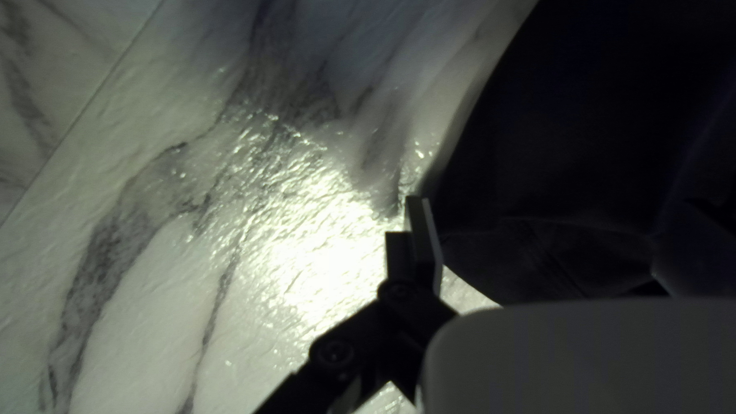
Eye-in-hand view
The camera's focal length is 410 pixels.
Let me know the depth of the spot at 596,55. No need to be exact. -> It's about 14cm away.
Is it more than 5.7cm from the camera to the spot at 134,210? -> Yes
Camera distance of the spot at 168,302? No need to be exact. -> About 16cm.
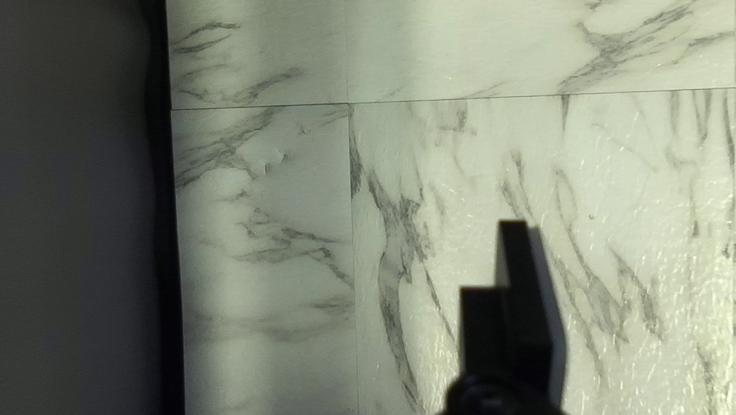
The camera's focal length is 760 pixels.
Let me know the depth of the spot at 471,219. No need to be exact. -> It's about 63cm away.
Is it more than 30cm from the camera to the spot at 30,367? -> Yes
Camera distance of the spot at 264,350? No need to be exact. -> About 67cm.
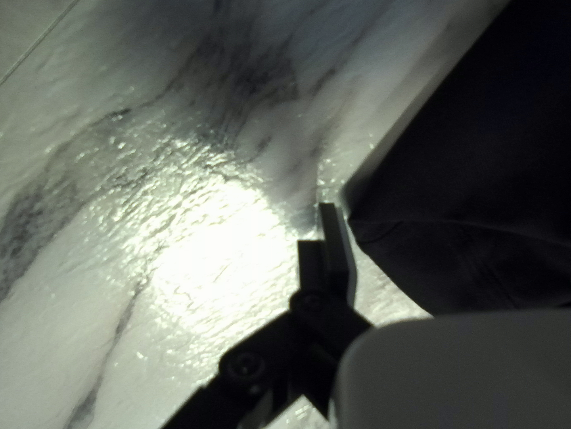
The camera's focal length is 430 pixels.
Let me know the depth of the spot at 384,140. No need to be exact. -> It's about 15cm away.
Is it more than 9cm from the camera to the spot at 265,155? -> Yes
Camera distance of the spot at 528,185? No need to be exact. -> About 16cm.
